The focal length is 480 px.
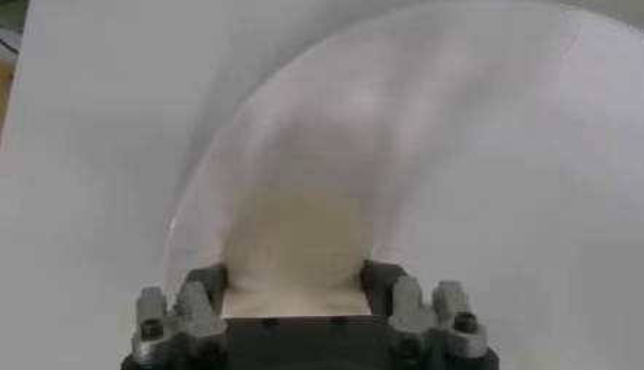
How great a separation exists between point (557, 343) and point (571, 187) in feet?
0.27

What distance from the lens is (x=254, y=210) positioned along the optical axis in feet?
0.76

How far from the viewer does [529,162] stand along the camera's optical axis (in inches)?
9.75

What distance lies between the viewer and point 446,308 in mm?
168

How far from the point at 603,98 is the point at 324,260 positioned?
0.511ft

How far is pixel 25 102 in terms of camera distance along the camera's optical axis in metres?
0.26

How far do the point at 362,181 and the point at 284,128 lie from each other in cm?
4.9

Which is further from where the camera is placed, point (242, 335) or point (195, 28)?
point (195, 28)

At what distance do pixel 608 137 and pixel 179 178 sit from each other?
22.0 cm

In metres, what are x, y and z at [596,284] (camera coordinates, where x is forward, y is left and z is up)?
(0.255, -0.139, -0.050)

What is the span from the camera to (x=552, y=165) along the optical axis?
9.74 inches

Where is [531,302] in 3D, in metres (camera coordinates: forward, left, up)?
(0.257, -0.107, -0.060)

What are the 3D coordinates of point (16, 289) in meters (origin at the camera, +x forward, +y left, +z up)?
(0.262, 0.175, -0.060)

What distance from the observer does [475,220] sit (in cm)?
25.3

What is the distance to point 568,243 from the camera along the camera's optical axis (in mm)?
253

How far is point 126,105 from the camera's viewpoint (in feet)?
0.84

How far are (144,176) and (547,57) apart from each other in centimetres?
21.5

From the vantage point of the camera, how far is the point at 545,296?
10.10 inches

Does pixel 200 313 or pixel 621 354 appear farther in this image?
pixel 621 354

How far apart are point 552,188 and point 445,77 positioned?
0.08 metres

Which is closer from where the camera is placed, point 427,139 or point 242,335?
point 242,335
